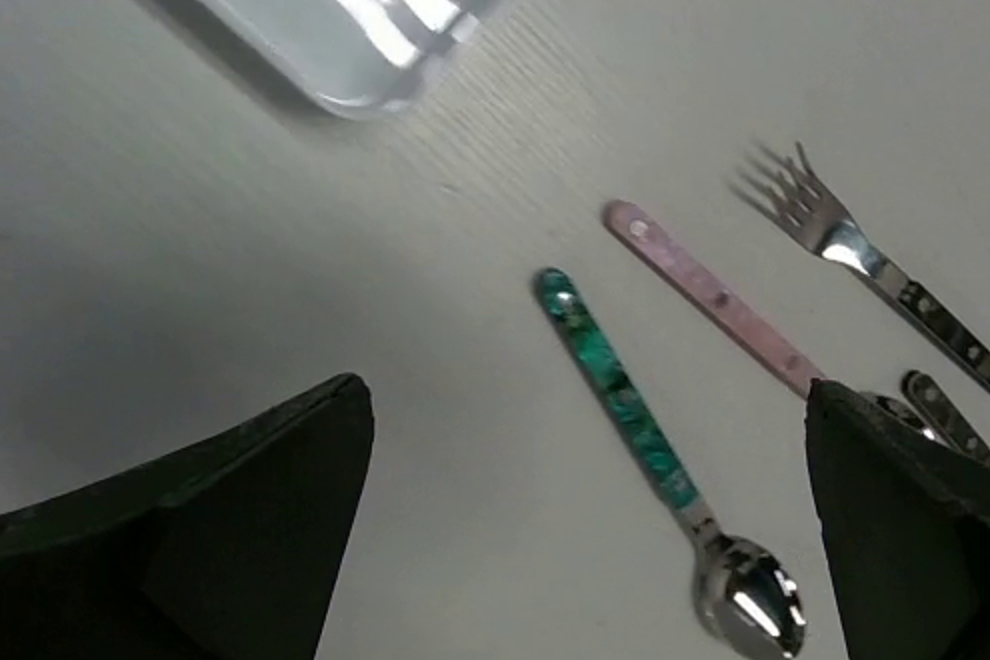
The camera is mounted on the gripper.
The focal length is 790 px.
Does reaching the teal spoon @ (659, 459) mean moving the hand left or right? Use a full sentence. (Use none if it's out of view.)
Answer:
With the gripper as reference, the teal spoon @ (659, 459) sits to the right.
